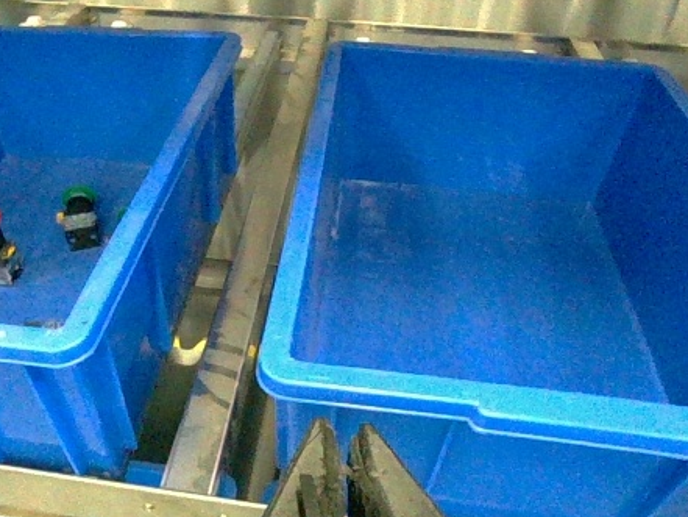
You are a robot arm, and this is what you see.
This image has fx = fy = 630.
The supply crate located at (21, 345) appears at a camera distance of 33.2 cm.
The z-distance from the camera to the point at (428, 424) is 34.5 cm.
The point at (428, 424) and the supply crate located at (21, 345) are 23.2 cm apart.
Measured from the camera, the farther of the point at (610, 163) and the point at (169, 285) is the point at (610, 163).
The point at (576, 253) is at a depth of 72.1 cm.
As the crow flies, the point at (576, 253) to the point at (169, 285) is 45.5 cm.
